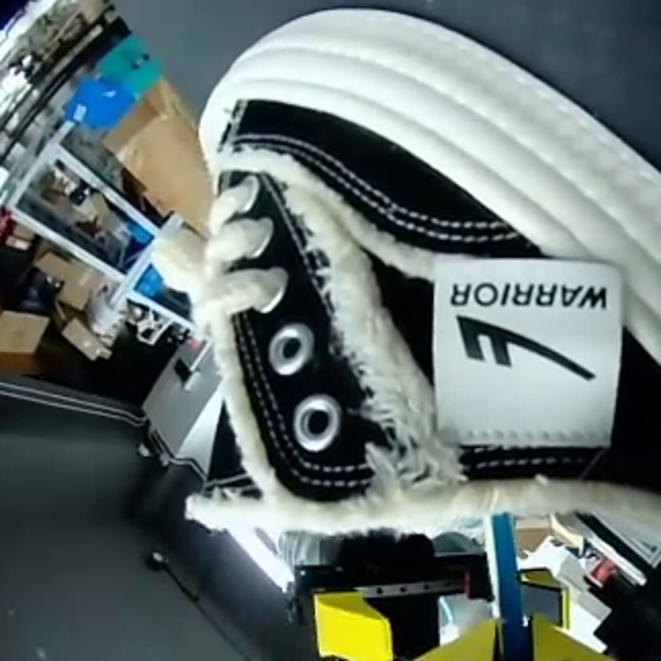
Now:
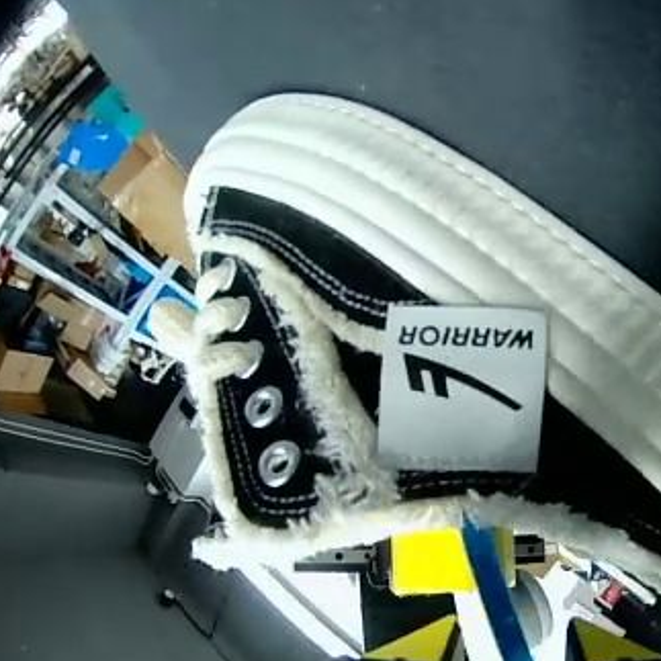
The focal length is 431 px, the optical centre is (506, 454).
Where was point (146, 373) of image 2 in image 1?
[142, 334]
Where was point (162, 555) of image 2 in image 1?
[152, 517]
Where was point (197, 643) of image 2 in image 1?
[183, 607]
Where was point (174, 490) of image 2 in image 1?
[166, 452]
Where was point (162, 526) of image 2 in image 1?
[153, 489]
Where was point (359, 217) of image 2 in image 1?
[419, 129]
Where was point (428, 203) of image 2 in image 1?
[504, 121]
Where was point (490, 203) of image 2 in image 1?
[574, 129]
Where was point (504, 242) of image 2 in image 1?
[589, 171]
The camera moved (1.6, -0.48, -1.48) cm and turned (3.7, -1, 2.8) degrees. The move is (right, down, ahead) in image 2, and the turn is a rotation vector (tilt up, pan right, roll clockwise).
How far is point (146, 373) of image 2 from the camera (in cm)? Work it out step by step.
In image 1: (142, 334)
Lens distortion: too large to triangulate
Depth by eye ≈ 225.6 cm
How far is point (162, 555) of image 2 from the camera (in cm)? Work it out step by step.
In image 1: (152, 517)
Lens distortion: too large to triangulate
Depth by eye ≈ 271.8 cm
